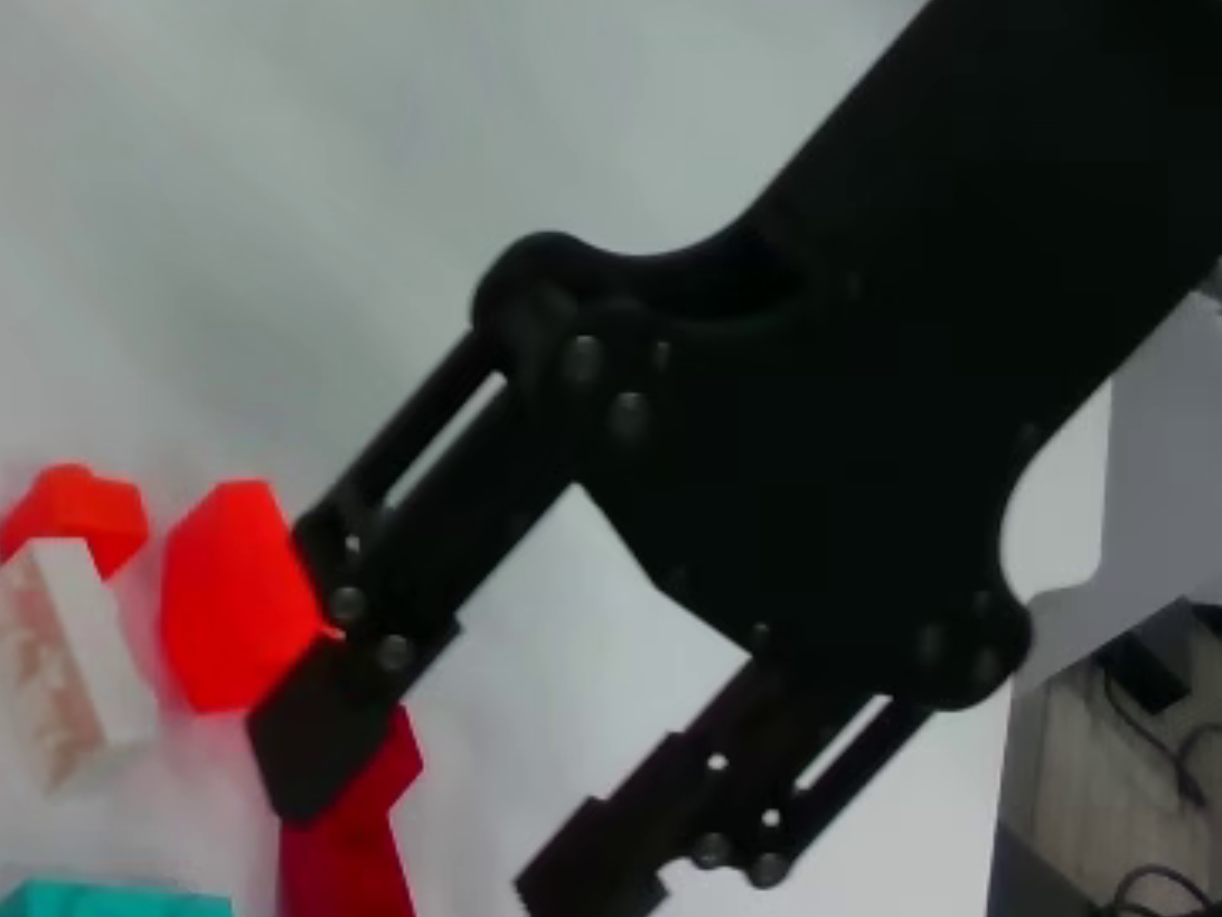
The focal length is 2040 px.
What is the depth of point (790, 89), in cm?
61.4
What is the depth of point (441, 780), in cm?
32.3
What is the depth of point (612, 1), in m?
0.566
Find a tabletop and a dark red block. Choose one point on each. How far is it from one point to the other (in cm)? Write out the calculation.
Tabletop: pixel (354, 21), depth ~ 45.9 cm
Dark red block: pixel (354, 864), depth ~ 28.6 cm
Difference in the image plane ~ 14.5 cm
Depth difference = 45.9 - 28.6 = 17.3 cm
Straight-line distance = sqrt(difference in the image plane**2 + depth difference**2) = sqrt(14.5**2 + 17.3**2) = 22.6 cm
